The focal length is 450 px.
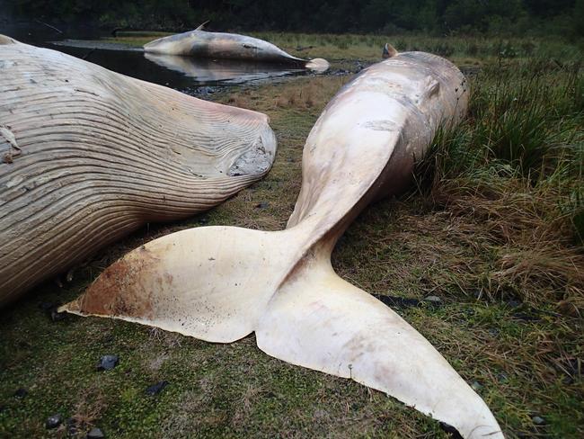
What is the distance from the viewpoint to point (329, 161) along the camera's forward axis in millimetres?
3094

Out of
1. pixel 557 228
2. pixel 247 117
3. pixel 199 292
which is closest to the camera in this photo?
pixel 199 292

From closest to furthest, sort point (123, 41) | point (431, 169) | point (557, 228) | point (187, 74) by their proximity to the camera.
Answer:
point (557, 228) < point (431, 169) < point (187, 74) < point (123, 41)

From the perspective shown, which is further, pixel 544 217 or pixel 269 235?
pixel 544 217

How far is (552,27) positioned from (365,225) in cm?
2546

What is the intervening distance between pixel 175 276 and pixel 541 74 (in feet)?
16.5

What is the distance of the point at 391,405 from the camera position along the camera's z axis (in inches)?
73.0

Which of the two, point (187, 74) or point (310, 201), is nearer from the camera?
point (310, 201)

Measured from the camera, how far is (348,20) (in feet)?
114

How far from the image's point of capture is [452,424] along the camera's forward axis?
5.24 ft

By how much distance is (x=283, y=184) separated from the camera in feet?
13.6

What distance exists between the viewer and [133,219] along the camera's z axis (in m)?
3.07

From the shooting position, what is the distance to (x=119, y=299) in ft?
7.28

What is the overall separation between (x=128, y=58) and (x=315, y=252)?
12.5 meters

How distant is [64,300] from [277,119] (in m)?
4.31

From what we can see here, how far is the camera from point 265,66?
12.6m

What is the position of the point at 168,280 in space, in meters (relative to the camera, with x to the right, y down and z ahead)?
(-0.57, 0.28, 2.11)

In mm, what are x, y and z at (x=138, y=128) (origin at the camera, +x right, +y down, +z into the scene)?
(-1128, -671, 3340)

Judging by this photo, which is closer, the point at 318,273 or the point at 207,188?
the point at 318,273

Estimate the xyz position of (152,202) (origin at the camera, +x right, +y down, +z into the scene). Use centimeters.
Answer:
(-96, -11, 313)

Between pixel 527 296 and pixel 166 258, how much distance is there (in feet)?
6.38

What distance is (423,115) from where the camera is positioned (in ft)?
11.7

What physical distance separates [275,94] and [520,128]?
5.17 meters
